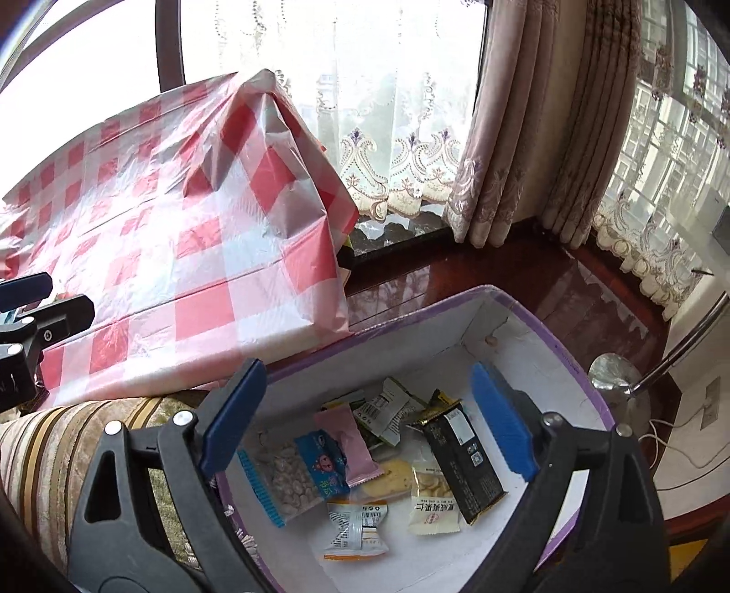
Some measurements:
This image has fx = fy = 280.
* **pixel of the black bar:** (461, 461)
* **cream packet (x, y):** (431, 502)
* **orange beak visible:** no
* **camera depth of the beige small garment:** no beige small garment in this image
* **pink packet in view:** yes
